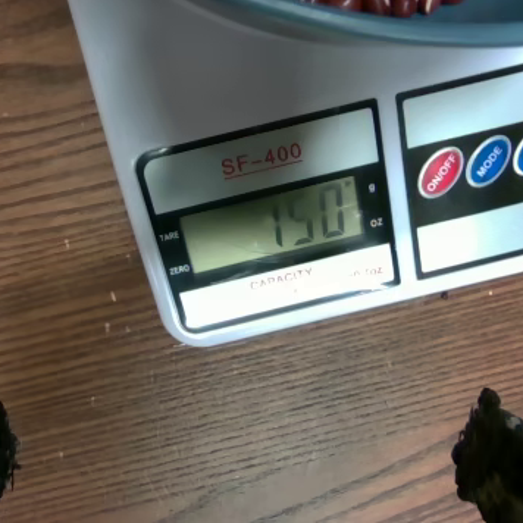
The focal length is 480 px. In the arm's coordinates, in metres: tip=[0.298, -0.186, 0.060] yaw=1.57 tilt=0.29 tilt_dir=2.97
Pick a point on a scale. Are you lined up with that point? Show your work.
Scale: pixel (357, 177)
Going straight down, the gripper lands at: (235, 339)
Error right in the picture: about 0.035 m
Error up in the picture: about 0.050 m
Picture right, in the arm's axes = (cos(yaw), sin(yaw)) = (cos(1.57), sin(1.57)) = (0.001, 1.000)
Picture up, in the arm's axes = (-sin(yaw), cos(yaw)) = (-1.000, 0.001)
Move = error right * picture right + error up * picture up = 0.035 * (0.001, 1.000) + 0.050 * (-1.000, 0.001) = (-0.050, 0.035) m
Target = tip + move = (0.298, -0.186) + (-0.050, 0.035) = (0.248, -0.151) m
Length of the move = sqrt((-0.050)^2 + 0.035^2) = 0.061 m
Lined up (within 0.02 m)? 0.061 >= 0.02, so no
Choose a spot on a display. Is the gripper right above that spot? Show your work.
Display: pixel (276, 224)
Going straight down, the gripper lands at: (235, 339)
Error right in the picture: about 0.012 m
Error up in the picture: about 0.036 m
Picture right, in the arm's axes = (cos(yaw), sin(yaw)) = (cos(1.57), sin(1.57)) = (0.001, 1.000)
Picture up, in the arm's axes = (-sin(yaw), cos(yaw)) = (-1.000, 0.001)
Move = error right * picture right + error up * picture up = 0.012 * (0.001, 1.000) + 0.036 * (-1.000, 0.001) = (-0.036, 0.012) m
Target = tip + move = (0.298, -0.186) + (-0.036, 0.012) = (0.262, -0.174) m
Length of the move = sqrt((-0.036)^2 + 0.012^2) = 0.038 m
Lined up (within 0.02 m)? 0.038 >= 0.02, so no
